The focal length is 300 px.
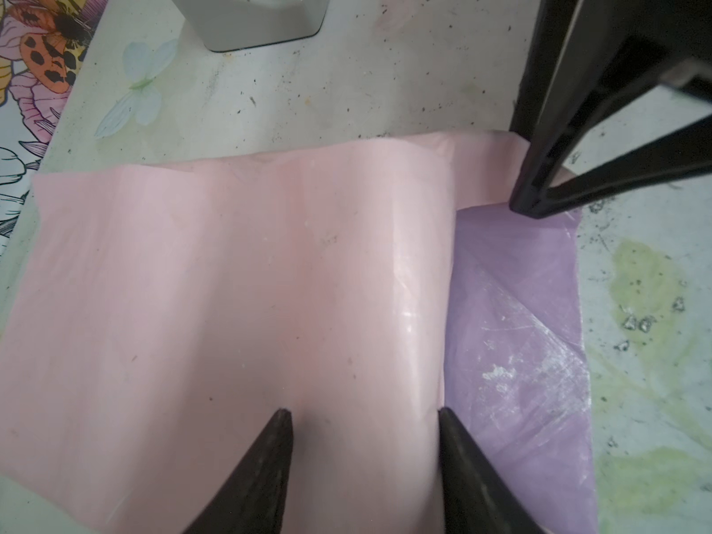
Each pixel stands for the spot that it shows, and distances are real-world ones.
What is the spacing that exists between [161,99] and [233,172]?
0.756ft

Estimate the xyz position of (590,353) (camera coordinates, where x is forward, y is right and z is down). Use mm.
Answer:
(136, 108, 37)

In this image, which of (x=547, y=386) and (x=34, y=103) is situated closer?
(x=547, y=386)

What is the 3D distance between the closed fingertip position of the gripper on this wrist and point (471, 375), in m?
0.078

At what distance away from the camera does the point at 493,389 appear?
0.146 meters

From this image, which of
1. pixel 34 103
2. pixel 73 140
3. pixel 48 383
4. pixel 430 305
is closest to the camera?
pixel 430 305

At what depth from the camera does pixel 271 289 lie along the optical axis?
110 millimetres

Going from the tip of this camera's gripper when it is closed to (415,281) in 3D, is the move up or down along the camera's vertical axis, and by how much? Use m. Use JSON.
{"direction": "up", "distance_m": 0.044}

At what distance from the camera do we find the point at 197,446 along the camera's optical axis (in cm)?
10.8

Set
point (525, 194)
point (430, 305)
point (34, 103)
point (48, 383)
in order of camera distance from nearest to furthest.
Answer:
point (430, 305), point (525, 194), point (48, 383), point (34, 103)

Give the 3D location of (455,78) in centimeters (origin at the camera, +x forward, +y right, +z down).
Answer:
(18.5, 6.3, -11.2)

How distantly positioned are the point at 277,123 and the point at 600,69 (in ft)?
0.692

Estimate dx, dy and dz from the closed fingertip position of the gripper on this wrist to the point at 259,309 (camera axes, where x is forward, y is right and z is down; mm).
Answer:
(15, -37, -34)

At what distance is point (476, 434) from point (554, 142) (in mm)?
124

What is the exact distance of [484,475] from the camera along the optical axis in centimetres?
6.7

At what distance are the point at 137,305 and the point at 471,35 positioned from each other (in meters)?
0.232

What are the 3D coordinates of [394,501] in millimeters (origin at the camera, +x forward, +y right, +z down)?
(79, 10, 56)

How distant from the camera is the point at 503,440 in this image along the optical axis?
5.53 inches

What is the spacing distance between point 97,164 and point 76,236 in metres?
0.208

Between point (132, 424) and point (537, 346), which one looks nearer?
point (132, 424)

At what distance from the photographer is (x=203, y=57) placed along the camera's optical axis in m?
0.273

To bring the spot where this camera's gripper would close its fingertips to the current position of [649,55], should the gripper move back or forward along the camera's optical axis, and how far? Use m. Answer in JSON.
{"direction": "back", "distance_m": 0.040}

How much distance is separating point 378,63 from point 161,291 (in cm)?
19.0

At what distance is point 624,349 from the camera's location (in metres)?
0.132

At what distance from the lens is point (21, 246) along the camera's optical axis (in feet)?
1.013

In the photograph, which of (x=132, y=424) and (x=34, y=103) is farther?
(x=34, y=103)

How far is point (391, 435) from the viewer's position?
80 millimetres
